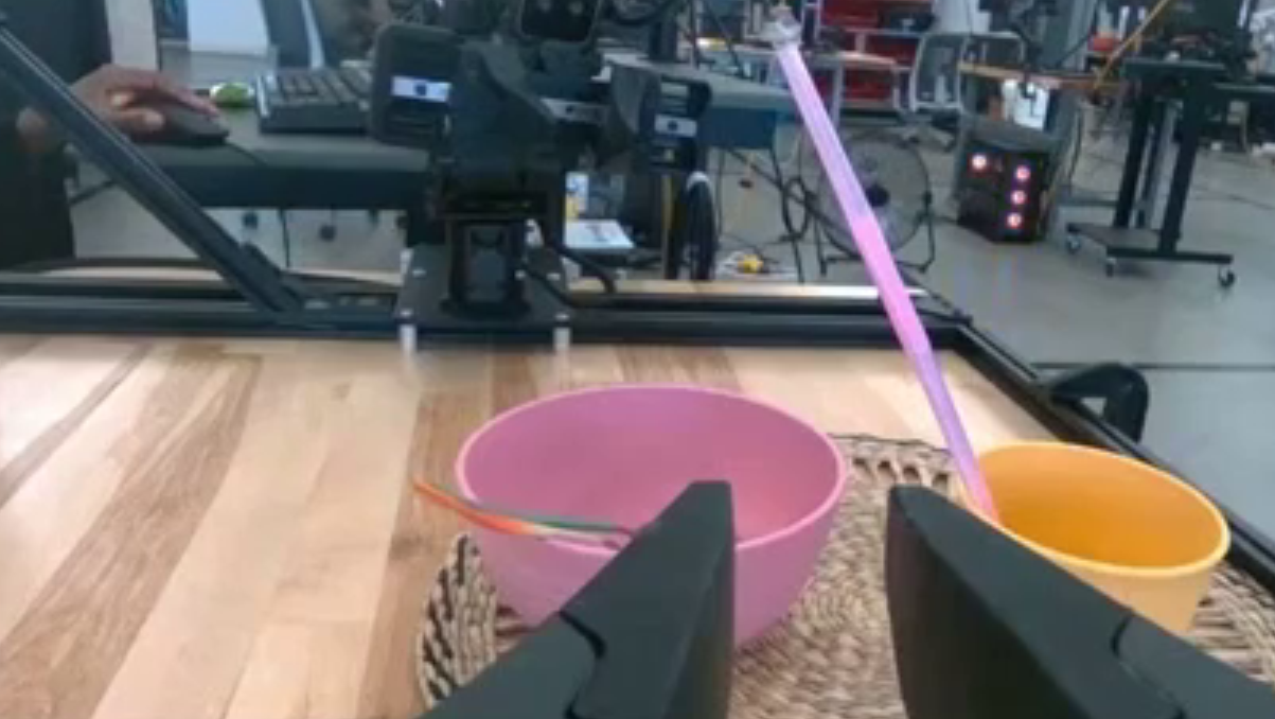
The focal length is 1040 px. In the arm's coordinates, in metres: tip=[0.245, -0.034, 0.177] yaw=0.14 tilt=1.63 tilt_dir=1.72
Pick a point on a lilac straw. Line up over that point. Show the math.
Lilac straw: at (907, 316)
Where the gripper would land: below the picture
Offset right in the picture ≈ 0.045 m
Offset up in the picture ≈ 0.179 m
Picture right, in the arm's axes = (cos(yaw), sin(yaw)) = (cos(0.14), sin(0.14)) = (0.990, 0.140)
Picture up, in the arm's axes = (-sin(yaw), cos(yaw)) = (-0.140, 0.990)
Move = offset right * picture right + offset up * picture up = 0.045 * (0.990, 0.140) + 0.179 * (-0.140, 0.990) = (0.019, 0.184) m
New position = tip + move = (0.245, -0.034) + (0.019, 0.184) = (0.264, 0.150) m
Length of the move = sqrt(0.019^2 + 0.184^2) = 0.185 m
Lined up to begin with (within 0.02 m)? 0.185 >= 0.02, so no
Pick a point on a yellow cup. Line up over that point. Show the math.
Yellow cup: at (1088, 504)
Where the gripper would land: below the picture
Offset right in the picture ≈ 0.125 m
Offset up in the picture ≈ 0.219 m
Picture right, in the arm's axes = (cos(yaw), sin(yaw)) = (cos(0.14), sin(0.14)) = (0.990, 0.140)
Picture up, in the arm's axes = (-sin(yaw), cos(yaw)) = (-0.140, 0.990)
Move = offset right * picture right + offset up * picture up = 0.125 * (0.990, 0.140) + 0.219 * (-0.140, 0.990) = (0.093, 0.234) m
New position = tip + move = (0.245, -0.034) + (0.093, 0.234) = (0.338, 0.200) m
Length of the move = sqrt(0.093^2 + 0.234^2) = 0.252 m
Lined up to begin with (within 0.02 m)? 0.252 >= 0.02, so no
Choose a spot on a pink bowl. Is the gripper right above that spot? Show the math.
Pink bowl: at (596, 453)
Where the gripper would land: below the picture
Offset right in the picture ≈ -0.051 m
Offset up in the picture ≈ 0.327 m
Picture right, in the arm's axes = (cos(yaw), sin(yaw)) = (cos(0.14), sin(0.14)) = (0.990, 0.140)
Picture up, in the arm's axes = (-sin(yaw), cos(yaw)) = (-0.140, 0.990)
Move = offset right * picture right + offset up * picture up = -0.051 * (0.990, 0.140) + 0.327 * (-0.140, 0.990) = (-0.096, 0.317) m
New position = tip + move = (0.245, -0.034) + (-0.096, 0.317) = (0.149, 0.283) m
Length of the move = sqrt((-0.096)^2 + 0.317^2) = 0.331 m
Lined up (within 0.02 m)? 0.331 >= 0.02, so no
